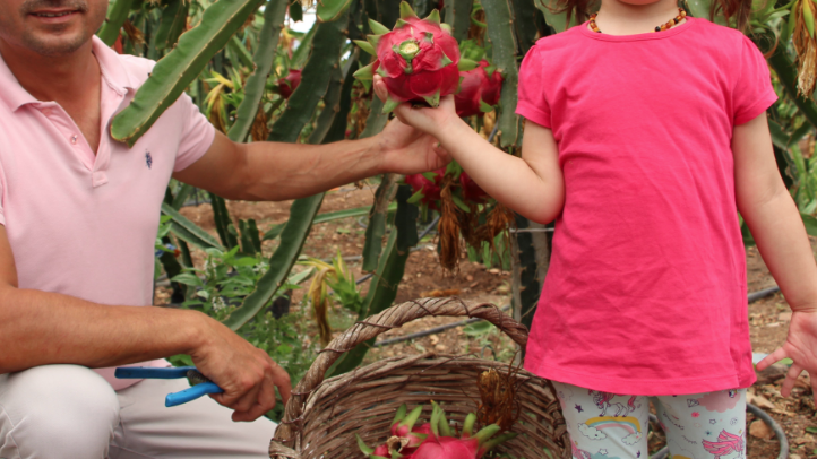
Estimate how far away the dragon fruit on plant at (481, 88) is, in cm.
123.1
